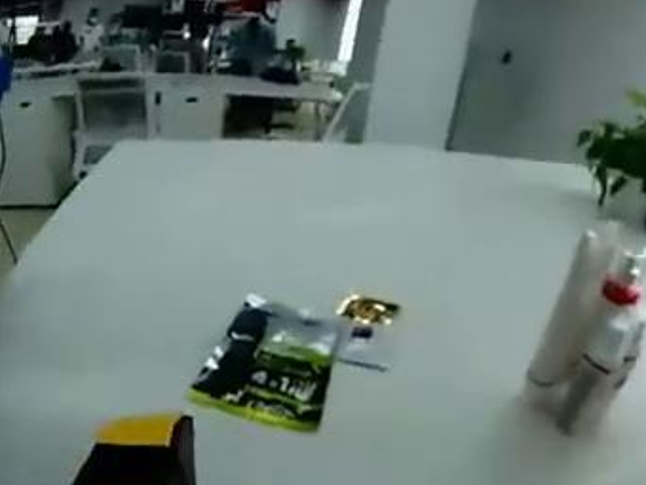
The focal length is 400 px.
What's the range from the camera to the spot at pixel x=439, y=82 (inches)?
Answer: about 113.2 inches
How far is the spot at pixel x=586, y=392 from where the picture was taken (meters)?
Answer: about 0.263 meters
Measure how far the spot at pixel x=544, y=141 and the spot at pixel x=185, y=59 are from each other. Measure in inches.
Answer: about 140.2 inches
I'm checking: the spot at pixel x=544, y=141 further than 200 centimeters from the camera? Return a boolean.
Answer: true
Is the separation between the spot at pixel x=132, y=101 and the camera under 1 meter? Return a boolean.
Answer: false
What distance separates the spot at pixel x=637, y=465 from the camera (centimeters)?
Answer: about 23.4 centimeters
